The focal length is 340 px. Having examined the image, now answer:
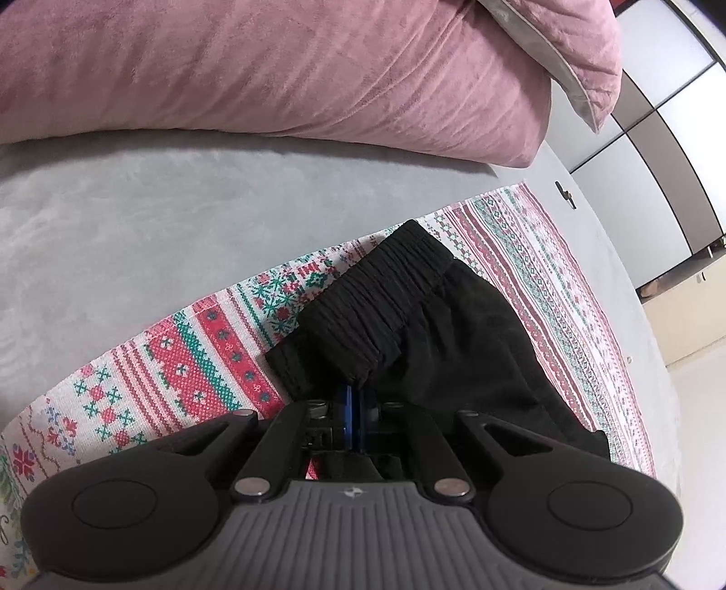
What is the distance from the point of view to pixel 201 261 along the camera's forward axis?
16.3 centimetres

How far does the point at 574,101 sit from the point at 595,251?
0.596 metres

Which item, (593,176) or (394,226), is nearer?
(394,226)

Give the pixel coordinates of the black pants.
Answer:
(454, 327)

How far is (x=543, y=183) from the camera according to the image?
2.200 feet

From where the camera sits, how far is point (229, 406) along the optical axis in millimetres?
143

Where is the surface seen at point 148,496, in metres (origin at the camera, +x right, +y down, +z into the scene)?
(-0.041, 0.037, 0.049)

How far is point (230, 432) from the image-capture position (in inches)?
3.14

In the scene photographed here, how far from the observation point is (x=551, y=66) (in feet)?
0.776

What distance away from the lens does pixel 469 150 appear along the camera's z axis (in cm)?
32.6

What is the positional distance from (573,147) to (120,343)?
7.329 ft

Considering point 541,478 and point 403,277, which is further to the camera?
point 403,277

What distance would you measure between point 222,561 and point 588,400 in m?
0.482

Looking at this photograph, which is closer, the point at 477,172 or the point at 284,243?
the point at 284,243

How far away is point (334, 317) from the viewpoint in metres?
0.157

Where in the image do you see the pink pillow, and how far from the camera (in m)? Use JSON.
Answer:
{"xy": [272, 68], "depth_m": 0.144}

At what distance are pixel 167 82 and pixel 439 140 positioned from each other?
0.246 m

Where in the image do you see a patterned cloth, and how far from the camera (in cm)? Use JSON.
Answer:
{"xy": [195, 363], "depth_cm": 14.3}

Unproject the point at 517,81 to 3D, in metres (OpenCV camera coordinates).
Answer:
(0.169, -0.240, 0.260)

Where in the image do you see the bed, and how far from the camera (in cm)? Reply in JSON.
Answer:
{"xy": [136, 218], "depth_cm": 14.8}

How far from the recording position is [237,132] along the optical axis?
0.200 m
